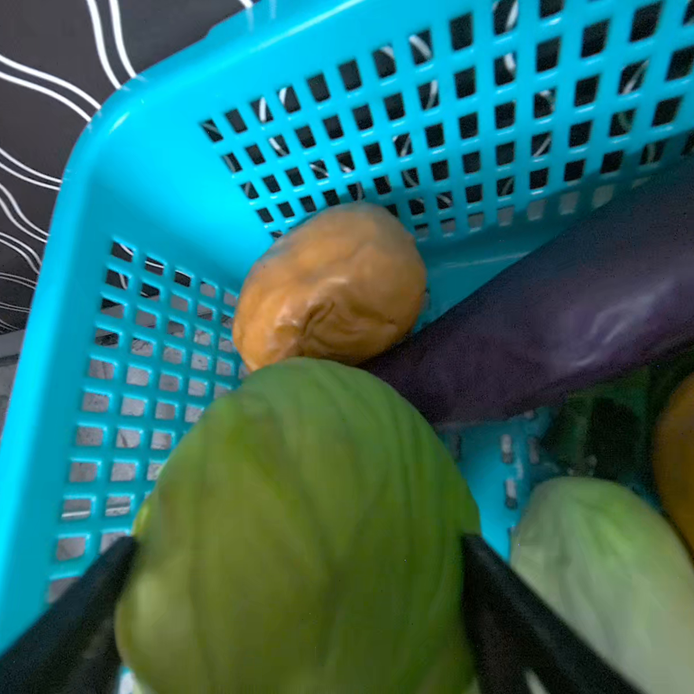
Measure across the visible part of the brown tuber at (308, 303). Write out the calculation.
Actual size ≈ 8.1 cm
Opposite edges: (233, 341), (417, 249)
Apparent size = sqrt((417 - 233)^2 + (341 - 249)^2) = 206 px
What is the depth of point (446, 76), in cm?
11.4
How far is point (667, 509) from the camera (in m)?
0.107
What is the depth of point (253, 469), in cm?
7.5
